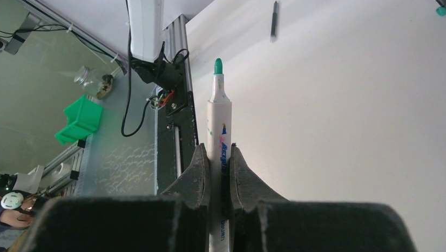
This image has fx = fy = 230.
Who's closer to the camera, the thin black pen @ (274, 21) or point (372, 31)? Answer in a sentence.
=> Between the thin black pen @ (274, 21) and point (372, 31), the one more in the foreground is point (372, 31).
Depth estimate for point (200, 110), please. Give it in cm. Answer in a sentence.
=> From the viewpoint of this photo, point (200, 110) is 53.6 centimeters away.
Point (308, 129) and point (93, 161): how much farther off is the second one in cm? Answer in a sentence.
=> From the viewpoint, point (93, 161) is farther than point (308, 129) by approximately 38.6 centimeters.
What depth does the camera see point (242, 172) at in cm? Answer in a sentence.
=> In this image, the depth of point (242, 172) is roughly 9.9 centimeters.
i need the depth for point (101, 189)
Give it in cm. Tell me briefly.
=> The camera sees point (101, 189) at a depth of 64.6 centimeters.
